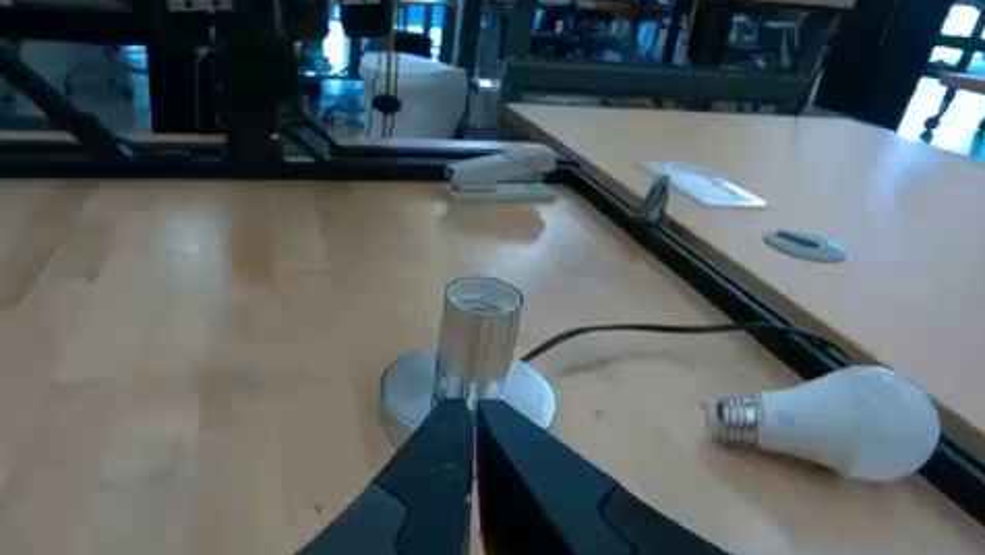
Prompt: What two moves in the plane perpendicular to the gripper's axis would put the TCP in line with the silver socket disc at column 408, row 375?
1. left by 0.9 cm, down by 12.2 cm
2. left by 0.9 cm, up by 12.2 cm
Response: 1

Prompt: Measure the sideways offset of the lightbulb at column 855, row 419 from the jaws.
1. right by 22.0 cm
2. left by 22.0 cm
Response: 1

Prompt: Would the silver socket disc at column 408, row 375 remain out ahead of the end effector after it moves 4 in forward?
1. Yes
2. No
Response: 1

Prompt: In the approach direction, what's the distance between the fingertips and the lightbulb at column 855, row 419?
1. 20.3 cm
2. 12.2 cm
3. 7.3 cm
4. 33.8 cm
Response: 1

